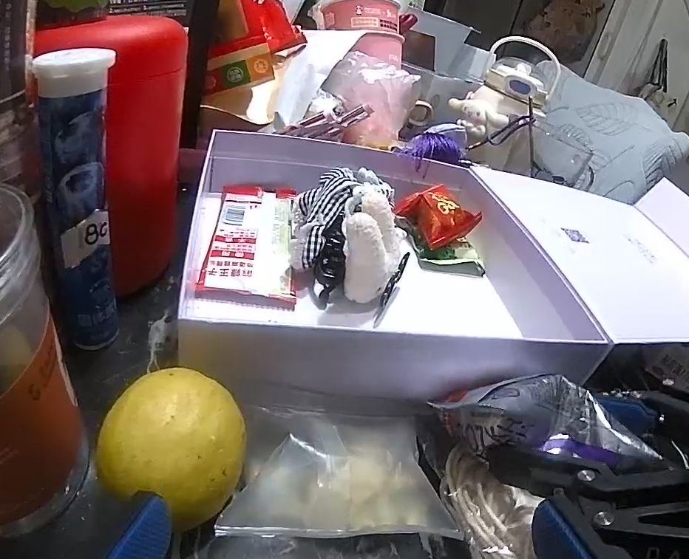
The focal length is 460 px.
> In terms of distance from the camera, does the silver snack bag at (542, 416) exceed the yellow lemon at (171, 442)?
yep
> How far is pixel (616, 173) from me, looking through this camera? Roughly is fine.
The depth is 617 mm.
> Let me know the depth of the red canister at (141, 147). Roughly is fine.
Its depth is about 205 mm.
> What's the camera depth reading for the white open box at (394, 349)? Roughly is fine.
The white open box at (394, 349) sits about 188 mm away.
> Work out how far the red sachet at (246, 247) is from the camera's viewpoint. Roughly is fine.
Approximately 287 mm.
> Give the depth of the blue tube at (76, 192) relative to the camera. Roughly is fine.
Somewhere near 159 mm.
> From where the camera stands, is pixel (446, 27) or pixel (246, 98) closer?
The nearer one is pixel (246, 98).
